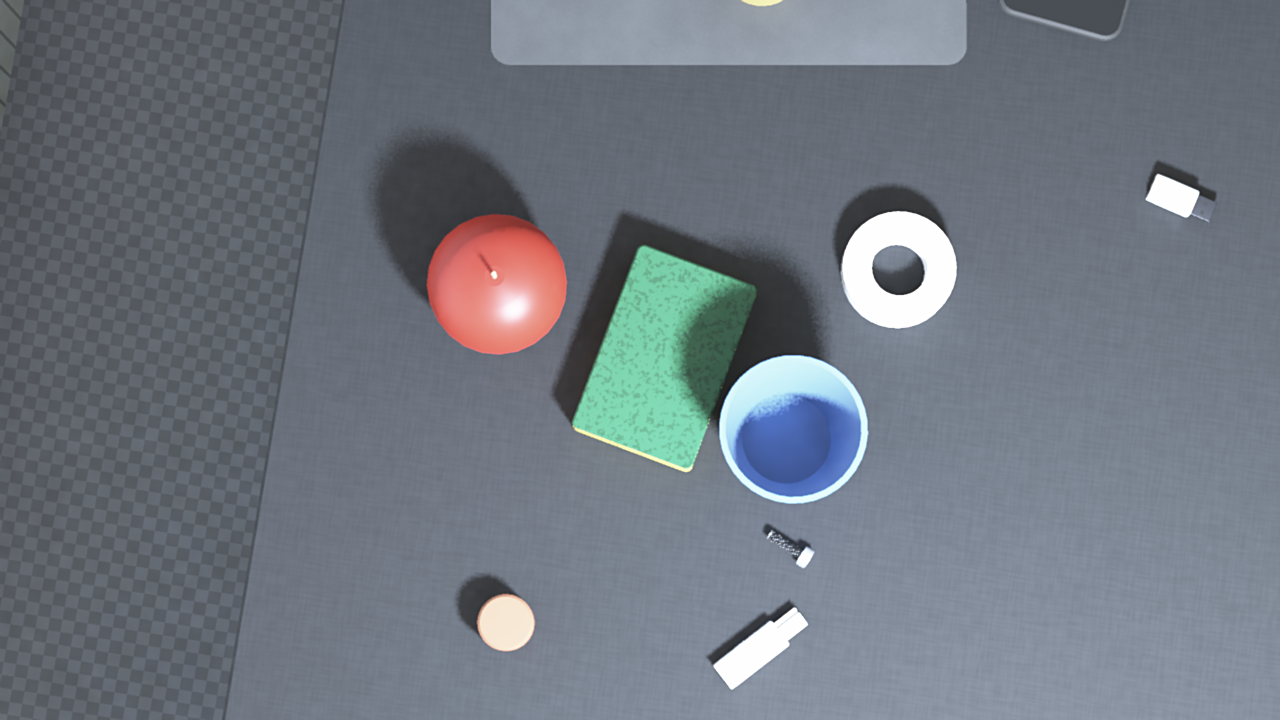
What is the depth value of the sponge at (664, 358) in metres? 1.80 m
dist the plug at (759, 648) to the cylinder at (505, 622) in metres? 0.14 m
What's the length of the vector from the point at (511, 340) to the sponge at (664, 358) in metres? 0.09 m
